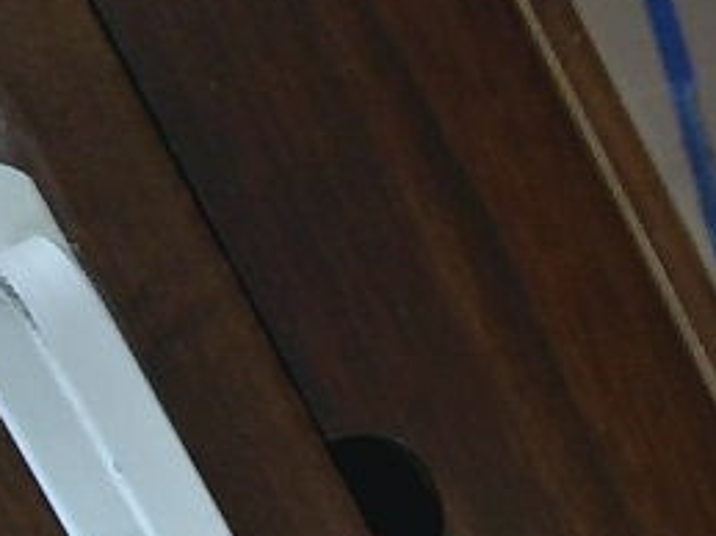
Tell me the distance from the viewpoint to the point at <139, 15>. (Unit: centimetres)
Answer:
The depth is 28.9 centimetres.
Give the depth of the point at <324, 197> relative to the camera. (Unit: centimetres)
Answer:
Around 29.7 centimetres.
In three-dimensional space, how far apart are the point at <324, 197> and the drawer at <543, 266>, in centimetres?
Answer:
Estimated: 5.7 centimetres.
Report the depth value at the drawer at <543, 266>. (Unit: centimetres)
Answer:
Maybe 31.5 centimetres.
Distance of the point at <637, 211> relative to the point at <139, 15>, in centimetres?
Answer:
That's roughly 13.0 centimetres.
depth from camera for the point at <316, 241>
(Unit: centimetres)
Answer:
It's 29.5 centimetres away.
